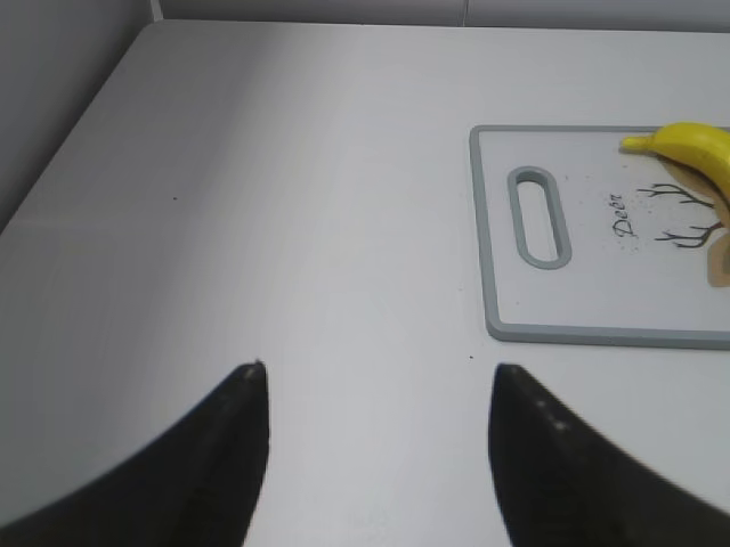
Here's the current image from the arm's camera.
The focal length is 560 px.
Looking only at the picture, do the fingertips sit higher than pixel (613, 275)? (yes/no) no
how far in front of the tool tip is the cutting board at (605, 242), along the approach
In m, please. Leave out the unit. 0.309
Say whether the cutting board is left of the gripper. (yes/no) no
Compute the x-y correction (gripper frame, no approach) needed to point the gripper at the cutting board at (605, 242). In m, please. 0.178 right / 0.068 down
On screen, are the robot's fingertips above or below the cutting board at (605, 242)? below
